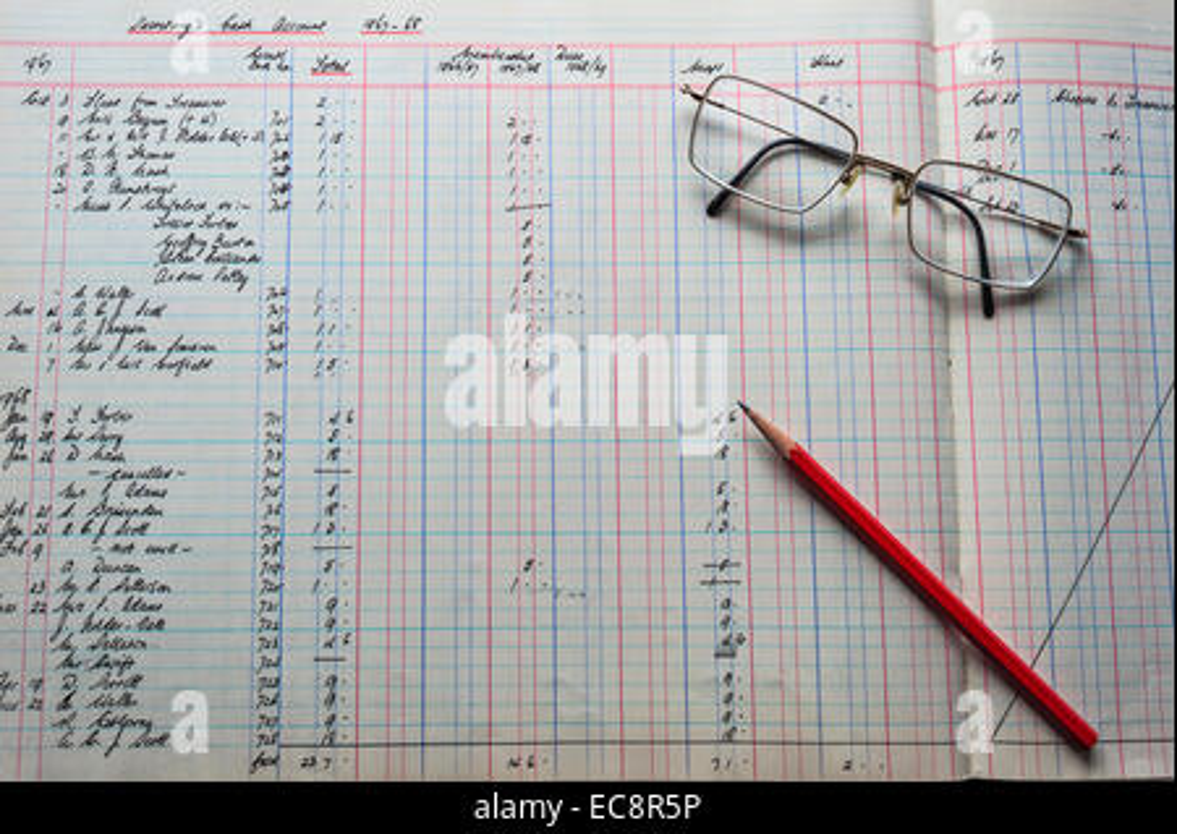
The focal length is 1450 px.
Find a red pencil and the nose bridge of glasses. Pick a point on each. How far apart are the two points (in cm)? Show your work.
Red pencil: pixel (927, 584), depth ≈ 45.8 cm
Nose bridge of glasses: pixel (885, 168), depth ≈ 47.6 cm
Gap in the image plane ≈ 13.4 cm
Depth gap = 47.6 − 45.8 = 1.8 cm
Distance = √(gap in the image plane² + depth gap²) = √(13.4² + 1.8²) = 13.5 cm
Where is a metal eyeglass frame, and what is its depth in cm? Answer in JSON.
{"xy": [895, 173], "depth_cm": 47.5}
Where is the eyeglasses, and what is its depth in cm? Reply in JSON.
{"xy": [830, 155], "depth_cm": 47.8}
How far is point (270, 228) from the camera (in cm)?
47.6
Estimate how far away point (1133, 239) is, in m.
0.478
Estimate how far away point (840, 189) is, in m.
0.478
